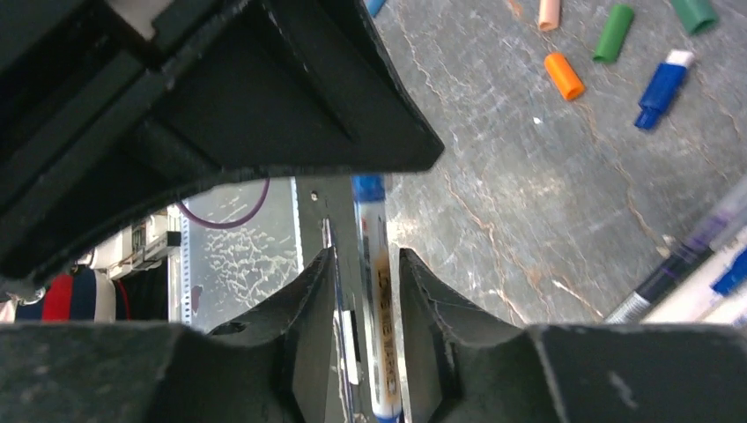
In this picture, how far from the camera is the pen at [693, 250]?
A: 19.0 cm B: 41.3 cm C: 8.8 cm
A
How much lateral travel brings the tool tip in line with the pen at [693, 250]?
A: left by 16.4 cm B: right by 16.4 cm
B
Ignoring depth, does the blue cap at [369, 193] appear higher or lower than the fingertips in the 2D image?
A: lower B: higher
B
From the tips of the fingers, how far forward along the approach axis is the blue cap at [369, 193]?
0.8 cm
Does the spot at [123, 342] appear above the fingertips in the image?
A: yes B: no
B
